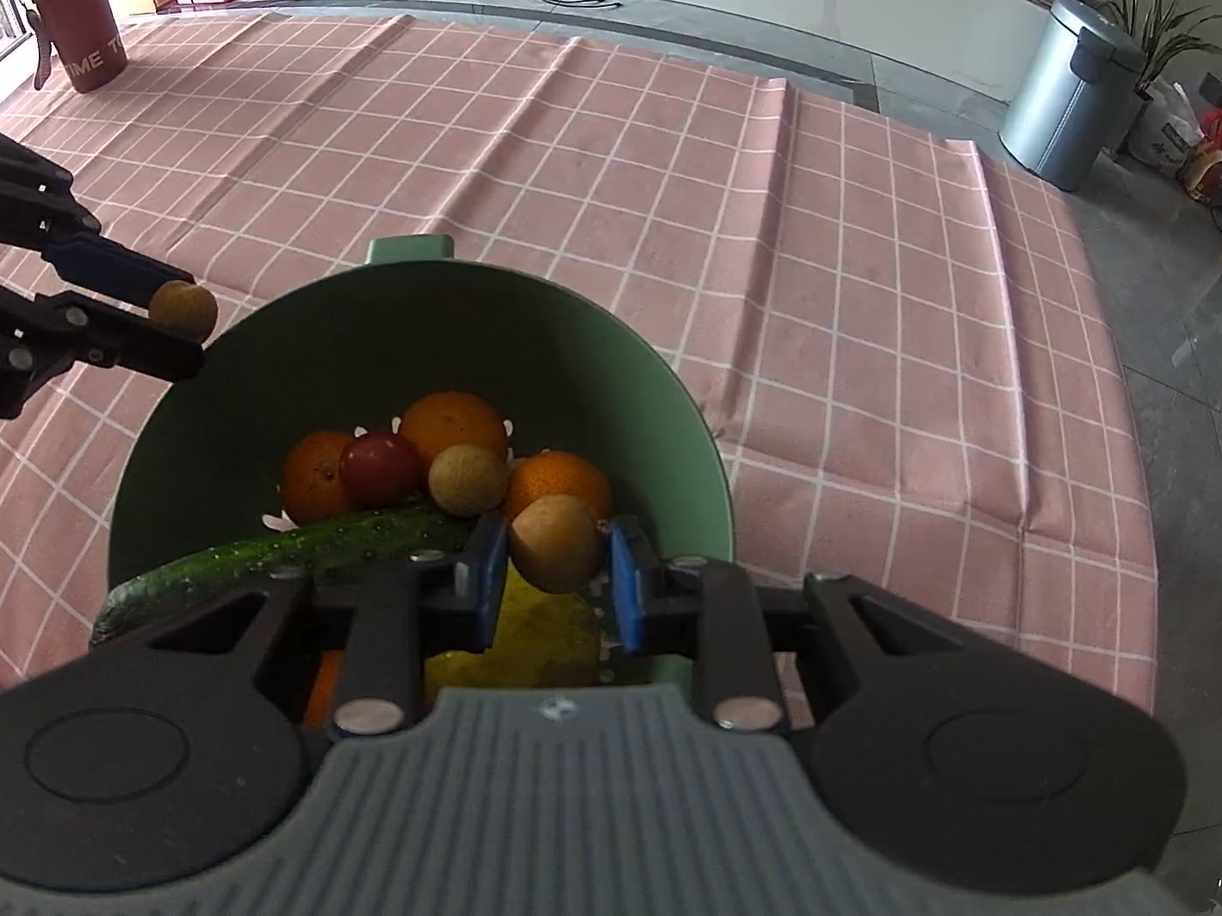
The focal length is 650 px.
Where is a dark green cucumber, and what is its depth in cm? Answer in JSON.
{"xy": [333, 548], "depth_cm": 18.4}
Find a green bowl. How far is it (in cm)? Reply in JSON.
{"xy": [352, 346], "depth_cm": 23.7}
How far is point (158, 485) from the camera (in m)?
0.188
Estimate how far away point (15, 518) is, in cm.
24.1
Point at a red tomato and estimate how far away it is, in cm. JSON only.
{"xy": [381, 467], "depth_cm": 21.2}
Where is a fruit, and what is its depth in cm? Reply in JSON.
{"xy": [553, 541], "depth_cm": 13.7}
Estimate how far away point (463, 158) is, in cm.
38.8
